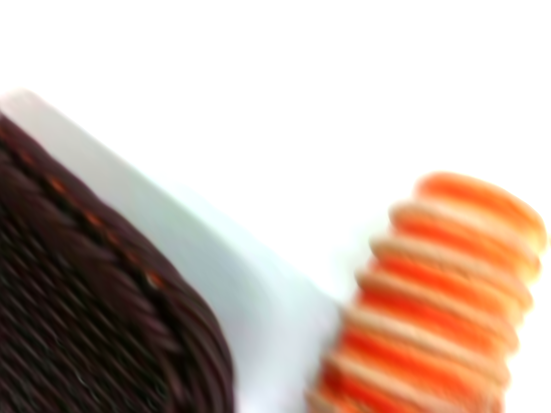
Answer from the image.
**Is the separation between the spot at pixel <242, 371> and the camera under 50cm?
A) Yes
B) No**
A)

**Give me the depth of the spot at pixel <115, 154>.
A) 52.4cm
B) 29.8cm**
B)

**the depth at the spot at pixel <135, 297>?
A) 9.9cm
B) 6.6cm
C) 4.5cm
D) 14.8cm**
D)

